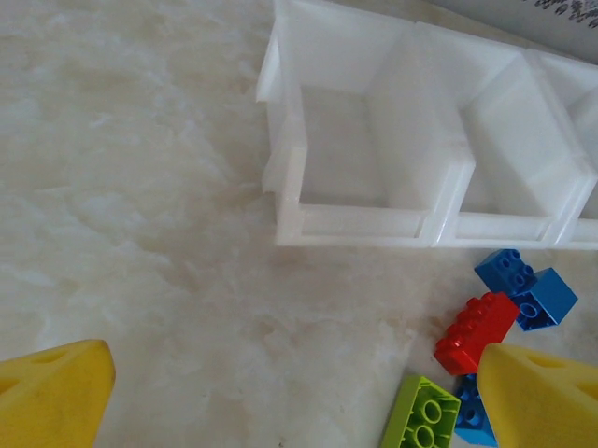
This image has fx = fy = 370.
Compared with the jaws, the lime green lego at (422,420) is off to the right.
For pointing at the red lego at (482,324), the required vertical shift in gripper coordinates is down.
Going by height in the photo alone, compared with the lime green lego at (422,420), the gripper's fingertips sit higher.
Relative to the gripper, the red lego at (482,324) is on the right.
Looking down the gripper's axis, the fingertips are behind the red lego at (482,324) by 5.2 inches.
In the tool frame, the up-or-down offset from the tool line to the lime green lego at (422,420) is 5.3 inches down.
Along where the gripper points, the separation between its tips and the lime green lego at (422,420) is 3.2 inches.
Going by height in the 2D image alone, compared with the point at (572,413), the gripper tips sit higher.
